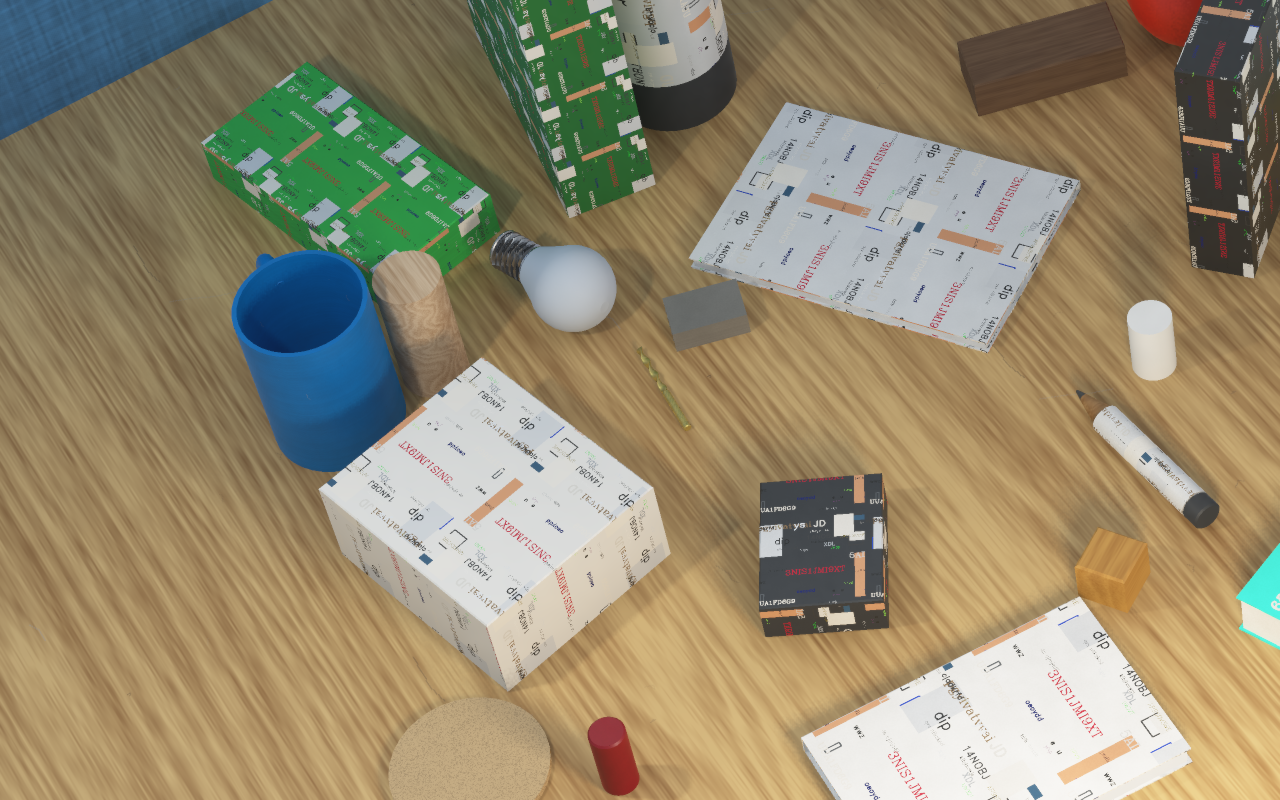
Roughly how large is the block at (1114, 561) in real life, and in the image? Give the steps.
Physical size ≈ 3.9 cm
Endpoints: (1101, 603), (1123, 536)
Size in pixels = √((1123 − 1101)² + (603 − 536)²) = 71 px
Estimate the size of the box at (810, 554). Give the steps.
Physical size ≈ 7.2 cm
Endpoints: (759, 555), (887, 554)
Size in pixels = √((887 − 759)² + (555 − 554)²) = 128 px
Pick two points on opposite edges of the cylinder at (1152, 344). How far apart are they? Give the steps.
Physical size ≈ 4.8 cm
Endpoints: (1147, 300), (1156, 379)
Size in pixels = √((1156 − 1147)² + (379 − 300)²) = 80 px
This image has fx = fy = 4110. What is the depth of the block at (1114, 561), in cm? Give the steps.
Distance = focal length × physical size ÷ size in pixels = 4110 × 3.9 ÷ 71 = 225.8 cm
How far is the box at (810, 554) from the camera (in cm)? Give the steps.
Distance = focal length × physical size ÷ size in pixels = 4110 × 7.2 ÷ 128 = 231.2 cm
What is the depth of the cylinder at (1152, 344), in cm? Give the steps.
Distance = focal length × physical size ÷ size in pixels = 4110 × 4.8 ÷ 80 = 246.6 cm
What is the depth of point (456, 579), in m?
2.268
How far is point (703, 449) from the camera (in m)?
2.379
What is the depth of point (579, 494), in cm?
229.1
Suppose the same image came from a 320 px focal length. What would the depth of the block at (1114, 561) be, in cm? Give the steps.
Distance = focal length × physical size ÷ size in pixels = 320 × 3.9 ÷ 71 = 17.6 cm
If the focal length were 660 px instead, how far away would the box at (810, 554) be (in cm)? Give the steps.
Distance = focal length × physical size ÷ size in pixels = 660 × 7.2 ÷ 128 = 37.1 cm
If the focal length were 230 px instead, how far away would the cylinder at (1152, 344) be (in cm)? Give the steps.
Distance = focal length × physical size ÷ size in pixels = 230 × 4.8 ÷ 80 = 13.8 cm
